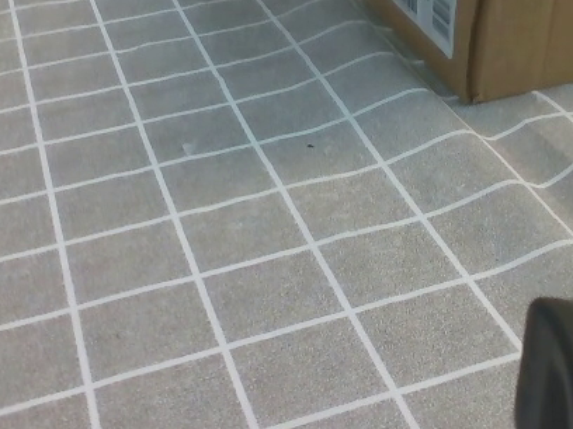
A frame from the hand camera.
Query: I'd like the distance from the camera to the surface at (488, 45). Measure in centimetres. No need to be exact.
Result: 39 cm.
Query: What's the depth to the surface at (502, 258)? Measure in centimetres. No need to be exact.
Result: 34 cm.
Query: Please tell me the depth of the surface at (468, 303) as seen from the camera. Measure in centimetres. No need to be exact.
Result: 32 cm.
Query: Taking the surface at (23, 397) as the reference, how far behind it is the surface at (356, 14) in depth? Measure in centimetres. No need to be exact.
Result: 20 cm.
